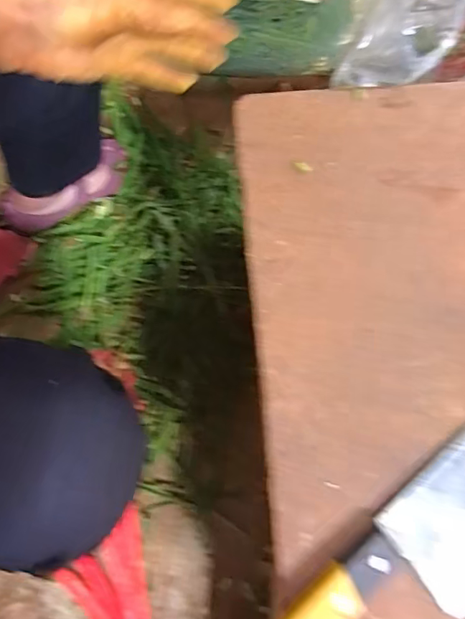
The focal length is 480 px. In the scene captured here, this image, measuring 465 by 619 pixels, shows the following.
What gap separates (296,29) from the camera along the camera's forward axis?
622 mm

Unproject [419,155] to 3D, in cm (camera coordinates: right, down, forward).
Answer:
(16.6, -14.1, 42.0)

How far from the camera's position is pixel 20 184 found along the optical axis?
59.3 centimetres

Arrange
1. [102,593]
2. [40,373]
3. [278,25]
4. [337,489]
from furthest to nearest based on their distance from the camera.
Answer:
[102,593] → [278,25] → [337,489] → [40,373]

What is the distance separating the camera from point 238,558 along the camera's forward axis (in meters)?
0.736

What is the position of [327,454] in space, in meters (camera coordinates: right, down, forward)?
(0.066, 0.094, 0.386)

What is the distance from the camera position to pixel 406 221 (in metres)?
0.411

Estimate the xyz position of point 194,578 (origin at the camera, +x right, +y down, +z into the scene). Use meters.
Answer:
(-0.055, 0.329, 0.734)

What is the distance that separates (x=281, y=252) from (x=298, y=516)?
185 millimetres

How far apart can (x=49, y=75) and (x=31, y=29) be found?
1.47 inches

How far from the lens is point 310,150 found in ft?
1.361

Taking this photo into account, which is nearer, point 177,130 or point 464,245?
point 464,245

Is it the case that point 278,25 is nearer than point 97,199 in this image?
Yes

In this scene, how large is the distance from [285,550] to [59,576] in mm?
459

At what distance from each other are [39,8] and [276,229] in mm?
246

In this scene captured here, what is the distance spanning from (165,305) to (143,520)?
0.281 meters

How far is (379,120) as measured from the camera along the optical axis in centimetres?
42.2

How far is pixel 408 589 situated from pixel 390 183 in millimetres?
287

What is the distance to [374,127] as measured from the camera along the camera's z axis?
421mm

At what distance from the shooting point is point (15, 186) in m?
0.598

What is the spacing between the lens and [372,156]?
41.7cm

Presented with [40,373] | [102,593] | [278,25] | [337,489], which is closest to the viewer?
[40,373]
